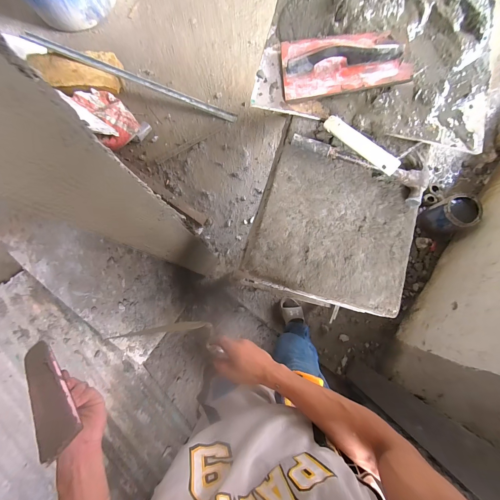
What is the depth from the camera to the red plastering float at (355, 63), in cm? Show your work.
Edges: (283, 86), (412, 65)
True size across the view ≈ 30.7 cm
Size in pixels = √((412 − 283)² + (86 − 65)²) = 131 px
Focal length ≈ 240 px
Distance from the camera = focal length × true size ÷ size in pixels = 240 × 30.7 ÷ 131 = 56.2 cm
